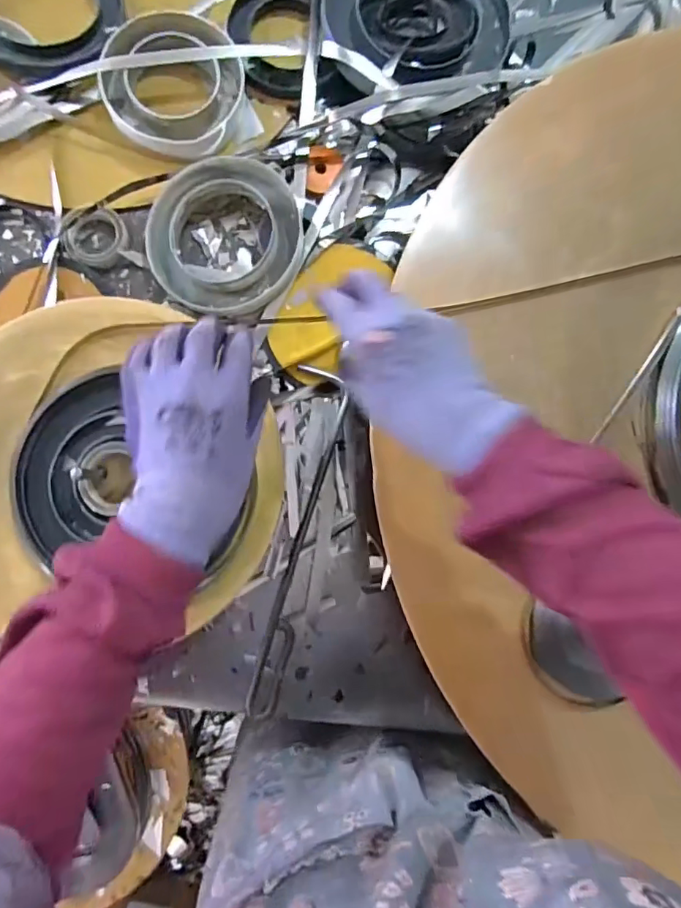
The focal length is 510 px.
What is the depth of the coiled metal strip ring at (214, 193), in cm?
48.7
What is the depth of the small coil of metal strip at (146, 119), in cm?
50.2
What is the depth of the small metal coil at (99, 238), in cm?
48.6
